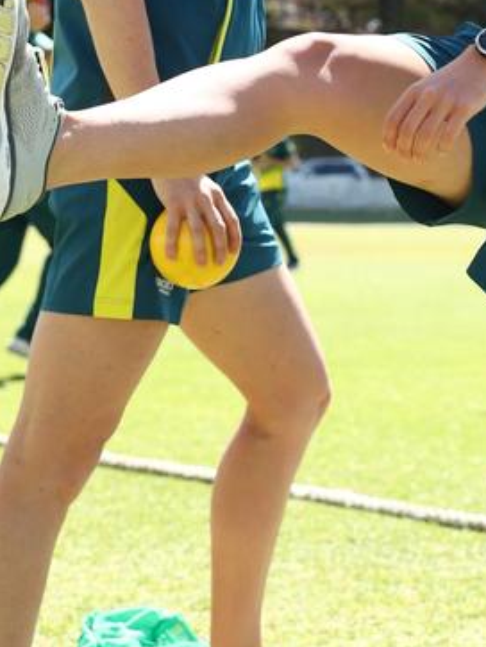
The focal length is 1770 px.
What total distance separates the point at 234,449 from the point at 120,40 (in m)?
0.99

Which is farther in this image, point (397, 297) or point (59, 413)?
point (397, 297)

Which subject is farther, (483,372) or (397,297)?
(397,297)

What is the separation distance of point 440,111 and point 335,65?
261 mm

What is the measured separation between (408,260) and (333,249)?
3415 mm

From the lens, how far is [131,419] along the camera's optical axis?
8.42 metres

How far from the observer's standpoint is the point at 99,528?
5791mm

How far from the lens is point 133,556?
17.7 feet

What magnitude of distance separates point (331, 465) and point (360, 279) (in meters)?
11.9

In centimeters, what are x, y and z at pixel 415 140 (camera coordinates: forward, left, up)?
(274, -27, 29)

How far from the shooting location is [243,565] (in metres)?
3.76

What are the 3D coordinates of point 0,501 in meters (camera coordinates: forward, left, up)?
(3.32, 0.44, -0.32)

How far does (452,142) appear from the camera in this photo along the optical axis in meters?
2.76

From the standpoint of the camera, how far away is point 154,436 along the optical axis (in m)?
7.84

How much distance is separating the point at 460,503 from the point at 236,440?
256cm

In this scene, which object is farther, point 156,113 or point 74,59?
point 74,59

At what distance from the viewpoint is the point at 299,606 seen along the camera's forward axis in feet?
15.7

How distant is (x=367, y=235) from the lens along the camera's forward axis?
31.0 m

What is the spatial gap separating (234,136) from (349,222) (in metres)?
35.4

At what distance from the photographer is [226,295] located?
11.8 ft

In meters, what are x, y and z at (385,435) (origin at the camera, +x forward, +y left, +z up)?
(7.86, -0.63, -0.49)

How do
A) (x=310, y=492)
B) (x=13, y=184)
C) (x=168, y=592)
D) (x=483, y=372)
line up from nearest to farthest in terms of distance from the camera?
(x=13, y=184) < (x=168, y=592) < (x=310, y=492) < (x=483, y=372)

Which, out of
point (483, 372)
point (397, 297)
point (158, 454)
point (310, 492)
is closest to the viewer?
point (310, 492)
